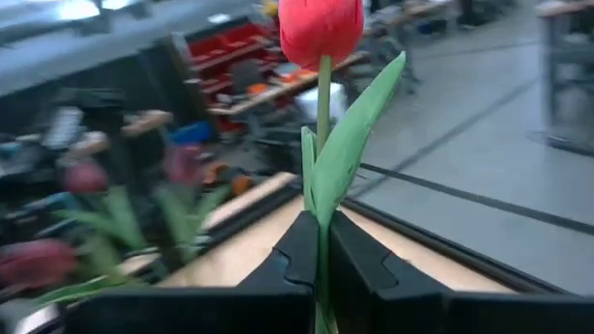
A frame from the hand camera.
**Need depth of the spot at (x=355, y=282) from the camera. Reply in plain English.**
Roughly 0.07 metres from the viewpoint.

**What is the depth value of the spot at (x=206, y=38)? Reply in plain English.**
3.82 metres from the camera.

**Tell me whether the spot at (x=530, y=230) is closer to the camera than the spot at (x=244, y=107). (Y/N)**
Y

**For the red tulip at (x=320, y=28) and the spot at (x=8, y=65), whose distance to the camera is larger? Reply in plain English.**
The spot at (x=8, y=65) is further away.

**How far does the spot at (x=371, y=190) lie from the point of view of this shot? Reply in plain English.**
2.39 metres from the camera.

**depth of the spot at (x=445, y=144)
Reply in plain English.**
Approximately 2.60 metres.

